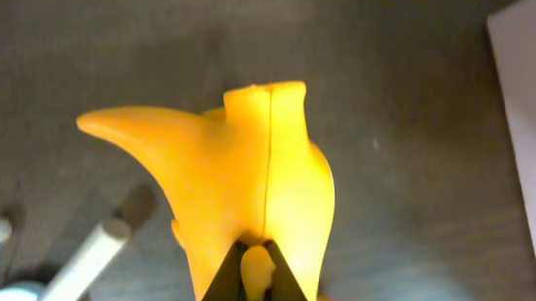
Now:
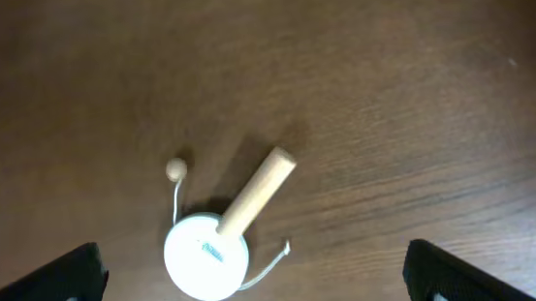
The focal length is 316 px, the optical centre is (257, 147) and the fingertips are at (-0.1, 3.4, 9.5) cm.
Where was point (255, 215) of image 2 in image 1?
[84, 292]
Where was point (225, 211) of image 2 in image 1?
[46, 285]
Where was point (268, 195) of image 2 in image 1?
[95, 273]
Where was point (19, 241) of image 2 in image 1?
out of view
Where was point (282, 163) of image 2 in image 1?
[105, 241]
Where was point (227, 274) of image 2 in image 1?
out of view
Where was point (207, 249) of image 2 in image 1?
out of view
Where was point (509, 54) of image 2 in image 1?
[373, 135]
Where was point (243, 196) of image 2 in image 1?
[65, 272]
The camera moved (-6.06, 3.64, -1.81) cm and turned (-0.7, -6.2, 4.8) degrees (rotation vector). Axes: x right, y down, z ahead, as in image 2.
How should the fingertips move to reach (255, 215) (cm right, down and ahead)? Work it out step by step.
In image 1: (84, 292)
Lens distortion: small
Corrected for the turn = (84, 292) rotated by (0.7, 6.2, -4.8) degrees = (138, 292)
Shift in x = 138 - 255 = -117 px
Pixels from centre = 138 - 257 = -119 px
Depth = (focal length * move right - pixels from centre * move ahead) / shift = (316 * (-6.06) - (-119) * (-1.81)) / (-117) = (-1914.96 - 215.39) / (-117) = -2130.35 / (-117) = 18.2 cm
Right of the camera = (x - centre x) * depth / focal length = (255 - 257) * 18.2 / 316 = -0.1 cm
Down from the camera = (y - centre y) * depth / focal length = (215 - 147) * 18.2 / 316 = 3.9 cm
Offset = (right, down, depth) - fingertips = (-0.1, 3.9, 18.2) - (-0.1, 3.4, 9.5) = (0.0, 0.5, 8.7) cm
Between the fingers? no
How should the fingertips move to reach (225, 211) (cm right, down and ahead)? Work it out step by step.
In image 1: (46, 285)
Lens distortion: small
Corrected for the turn = (46, 285) rotated by (0.7, 6.2, -4.8) degrees = (104, 287)
Shift in x = 104 - 225 = -121 px
Pixels from centre = 104 - 257 = -153 px
Depth = (focal length * move right - pixels from centre * move ahead) / shift = (316 * (-6.06) - (-153) * (-1.81)) / (-121) = (-1914.96 - 276.93) / (-121) = -2191.89 / (-121) = 18.1 cm
Right of the camera = (x - centre x) * depth / focal length = (225 - 257) * 18.1 / 316 = -1.8 cm
Down from the camera = (y - centre y) * depth / focal length = (211 - 147) * 18.1 / 316 = 3.7 cm
Offset = (right, down, depth) - fingertips = (-1.8, 3.7, 18.1) - (-0.1, 3.4, 9.5) = (-1.7, 0.3, 8.6) cm
Between the fingers? no
